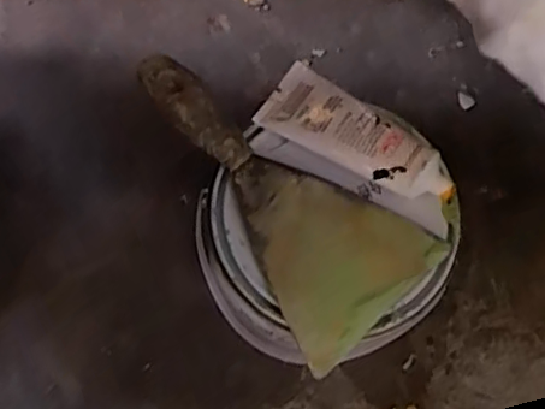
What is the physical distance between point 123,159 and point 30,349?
17.8 cm

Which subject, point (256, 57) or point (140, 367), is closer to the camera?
point (140, 367)

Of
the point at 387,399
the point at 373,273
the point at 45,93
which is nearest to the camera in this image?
the point at 373,273

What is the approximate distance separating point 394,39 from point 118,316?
350 millimetres

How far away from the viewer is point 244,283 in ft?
1.361

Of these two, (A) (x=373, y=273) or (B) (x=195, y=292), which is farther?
(B) (x=195, y=292)

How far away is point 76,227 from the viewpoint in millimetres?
581

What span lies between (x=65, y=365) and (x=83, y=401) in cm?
3.3

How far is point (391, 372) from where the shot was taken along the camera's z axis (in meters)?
0.552

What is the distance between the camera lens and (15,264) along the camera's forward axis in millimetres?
571

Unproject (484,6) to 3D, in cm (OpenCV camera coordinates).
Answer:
(8.7, -8.2, 28.6)

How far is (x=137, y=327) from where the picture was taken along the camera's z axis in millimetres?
557

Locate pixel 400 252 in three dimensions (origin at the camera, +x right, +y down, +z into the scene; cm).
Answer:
(7.7, 2.9, 41.9)

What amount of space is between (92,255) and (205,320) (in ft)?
0.370

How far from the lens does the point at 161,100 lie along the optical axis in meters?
0.419

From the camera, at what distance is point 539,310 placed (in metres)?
0.573

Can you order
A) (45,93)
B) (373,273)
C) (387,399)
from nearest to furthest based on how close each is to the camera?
(373,273) → (387,399) → (45,93)

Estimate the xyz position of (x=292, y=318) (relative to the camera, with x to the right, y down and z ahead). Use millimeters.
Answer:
(12, 67, 402)

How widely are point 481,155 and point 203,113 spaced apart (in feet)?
0.963

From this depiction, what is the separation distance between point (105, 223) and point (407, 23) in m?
0.328

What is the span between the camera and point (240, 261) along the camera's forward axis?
0.418 metres

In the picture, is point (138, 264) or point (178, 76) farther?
point (138, 264)

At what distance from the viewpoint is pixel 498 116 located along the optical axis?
24.28 inches
